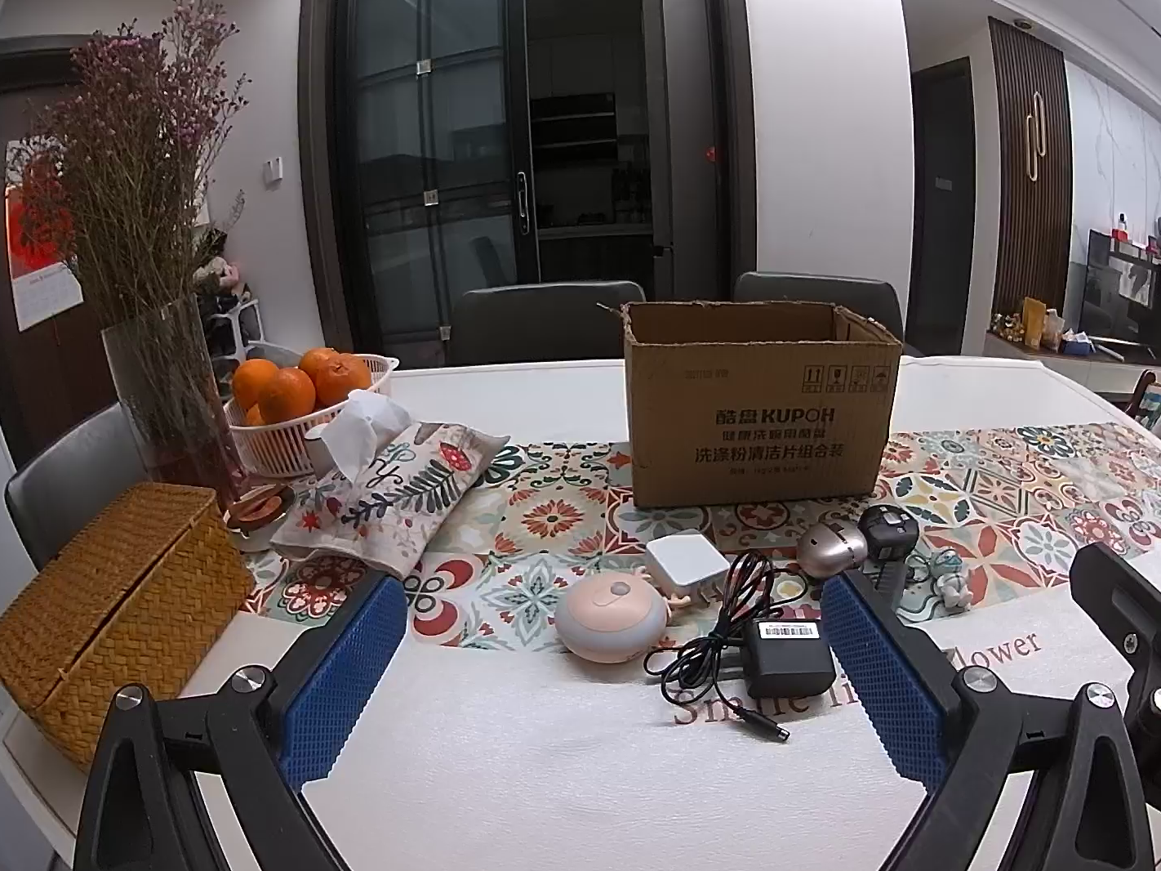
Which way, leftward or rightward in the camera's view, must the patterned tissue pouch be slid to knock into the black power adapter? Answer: rightward
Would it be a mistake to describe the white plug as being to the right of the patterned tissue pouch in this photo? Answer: no
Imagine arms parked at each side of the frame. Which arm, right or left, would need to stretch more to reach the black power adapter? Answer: left
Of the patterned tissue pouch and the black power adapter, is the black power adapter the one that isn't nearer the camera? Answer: no
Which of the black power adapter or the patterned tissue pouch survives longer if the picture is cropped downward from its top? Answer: the black power adapter
